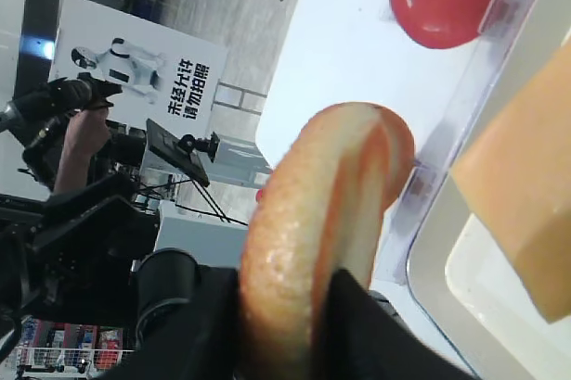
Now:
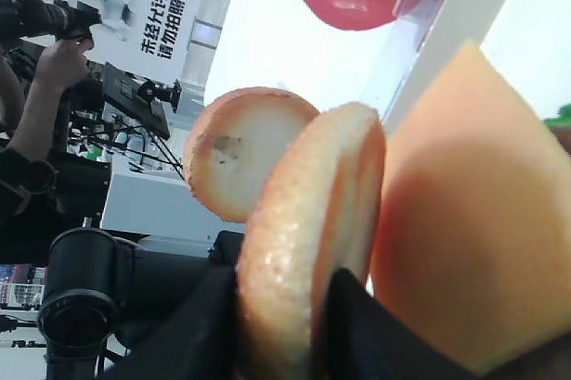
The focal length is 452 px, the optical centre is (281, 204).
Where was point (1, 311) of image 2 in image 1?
[25, 373]
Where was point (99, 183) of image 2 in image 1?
[150, 225]
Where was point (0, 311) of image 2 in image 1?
[24, 373]
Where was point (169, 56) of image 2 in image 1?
[194, 116]
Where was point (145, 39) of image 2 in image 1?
[172, 101]
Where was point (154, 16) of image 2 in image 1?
[180, 80]
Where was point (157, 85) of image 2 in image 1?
[195, 138]
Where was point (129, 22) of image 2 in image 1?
[157, 87]
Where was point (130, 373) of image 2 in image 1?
on the gripper
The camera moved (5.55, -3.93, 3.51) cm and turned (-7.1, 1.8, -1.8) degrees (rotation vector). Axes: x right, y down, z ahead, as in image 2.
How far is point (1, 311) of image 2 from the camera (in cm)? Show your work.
Same point in image 1: (25, 373)
Lens distortion: small
Corrected for the turn = (25, 373) rotated by (7.1, -1.8, 1.8) degrees = (11, 306)
Parallax in x = 11 - 1 = 10 px
Pixels from centre = 11 - 281 = -270 px
Depth = (focal length × move right - pixels from centre × move ahead) / parallax = (452 × 5.55 - (-270) × 3.51) / 10 = (2508.6 - (-947.7)) / 10 = 3456.3 / 10 = 345.6 cm
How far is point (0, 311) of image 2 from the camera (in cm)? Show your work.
Same point in image 1: (24, 373)
Lens distortion: small
Corrected for the turn = (24, 373) rotated by (7.1, -1.8, 1.8) degrees = (10, 306)
Parallax in x = 10 - 0 = 10 px
Pixels from centre = 10 - 281 = -271 px
Depth = (focal length × move right - pixels from centre × move ahead) / parallax = (452 × 5.55 - (-271) × 3.51) / 10 = (2508.6 - (-951.21)) / 10 = 3459.81 / 10 = 346.0 cm
